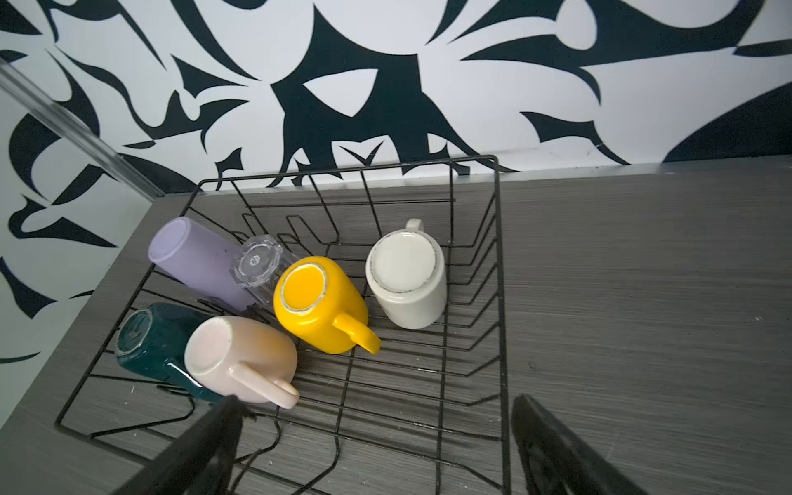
Along the camera's viewing axis, the cream mug at <240, 356> is 26.9 cm out.
Projected onto the approach axis, the distance from the fingertips to the dark green glazed mug at <155, 332> comes to 16.3 cm.
From the end effector fingertips to the yellow mug at <317, 301> it is 18.1 cm.
